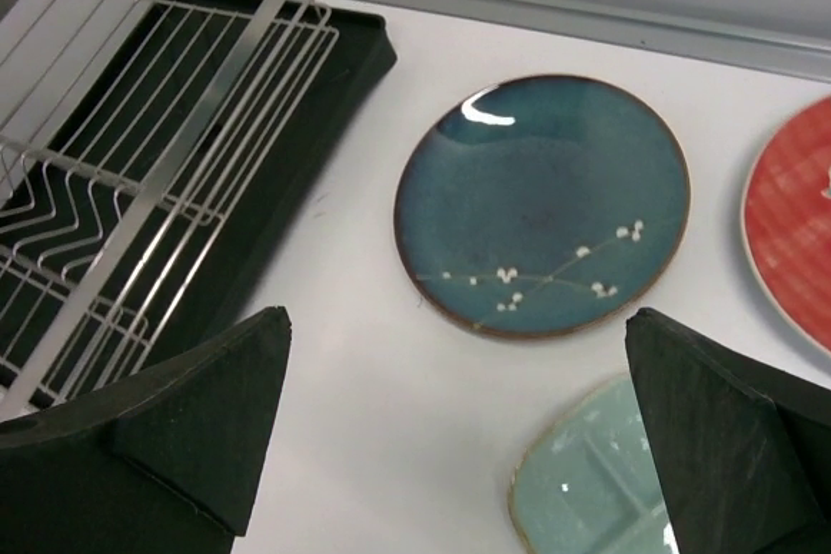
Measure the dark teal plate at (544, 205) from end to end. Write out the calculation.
True size ≈ 21.0 cm
Endpoints: (407, 268), (677, 143)
Size in pixels = √((677 - 407)² + (268 - 143)²) = 298 px
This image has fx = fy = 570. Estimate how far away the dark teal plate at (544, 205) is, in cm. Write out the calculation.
Distance = focal length · true size / size in pixels = 570 · 21.0 / 298 = 40.2 cm
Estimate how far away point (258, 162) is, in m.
0.45
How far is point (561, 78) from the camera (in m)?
0.44
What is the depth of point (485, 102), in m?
0.45
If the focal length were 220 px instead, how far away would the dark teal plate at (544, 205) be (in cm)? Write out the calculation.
Distance = focal length · true size / size in pixels = 220 · 21.0 / 298 = 15.5 cm
